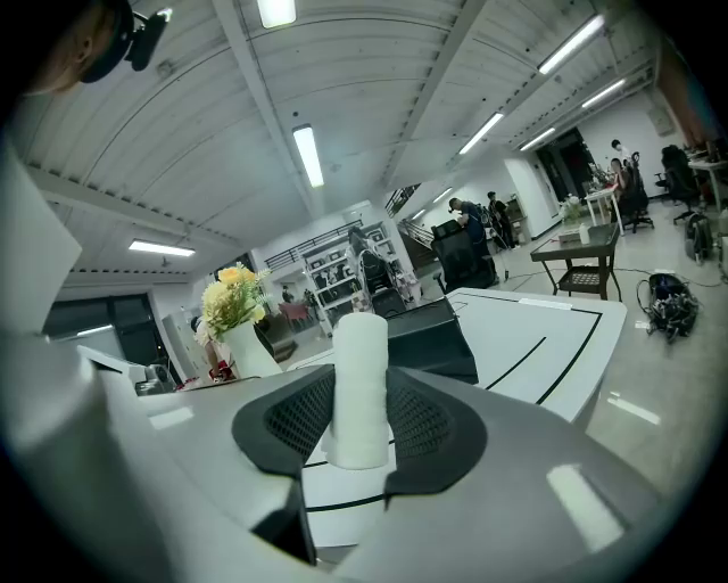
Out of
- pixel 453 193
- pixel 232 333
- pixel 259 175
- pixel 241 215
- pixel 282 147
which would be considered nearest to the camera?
pixel 232 333

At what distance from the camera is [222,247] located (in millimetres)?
3298

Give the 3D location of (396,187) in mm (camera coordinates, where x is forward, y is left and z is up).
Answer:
(3966, -861, 2462)

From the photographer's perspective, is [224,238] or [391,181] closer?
[224,238]

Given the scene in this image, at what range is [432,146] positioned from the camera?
2.883 meters

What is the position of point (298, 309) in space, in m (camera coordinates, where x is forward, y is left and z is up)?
(4.676, 1.812, -0.698)

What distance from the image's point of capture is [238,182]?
1.946 meters

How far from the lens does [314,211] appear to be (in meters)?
3.797

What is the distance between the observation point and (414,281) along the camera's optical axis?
206.6 centimetres

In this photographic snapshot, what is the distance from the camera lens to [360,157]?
2672 millimetres

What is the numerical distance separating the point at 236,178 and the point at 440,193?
15.682 ft

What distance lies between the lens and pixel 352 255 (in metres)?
1.816

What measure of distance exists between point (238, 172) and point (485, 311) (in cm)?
289.9

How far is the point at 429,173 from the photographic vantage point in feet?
12.743

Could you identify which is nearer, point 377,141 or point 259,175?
point 259,175

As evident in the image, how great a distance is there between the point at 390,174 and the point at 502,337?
13.180 feet

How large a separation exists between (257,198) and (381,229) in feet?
8.431
